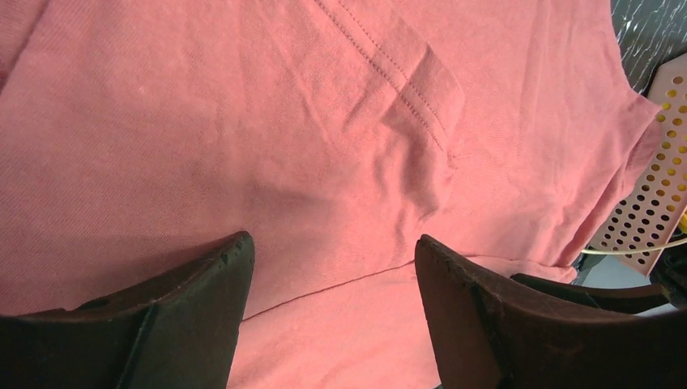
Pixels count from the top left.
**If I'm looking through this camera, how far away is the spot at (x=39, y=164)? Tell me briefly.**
The camera depth at the spot at (x=39, y=164) is 3.8 inches.

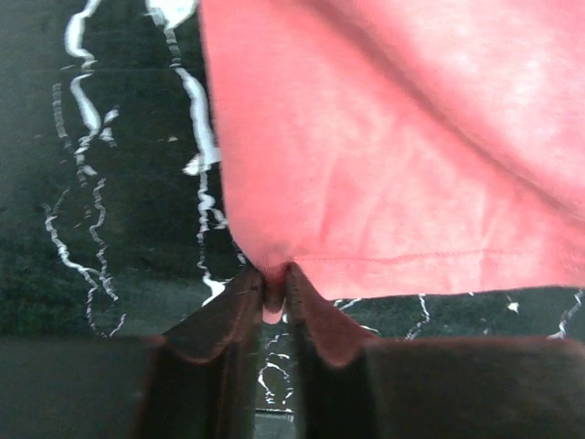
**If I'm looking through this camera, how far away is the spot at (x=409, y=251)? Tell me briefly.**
The camera depth at the spot at (x=409, y=251) is 5.7 inches.

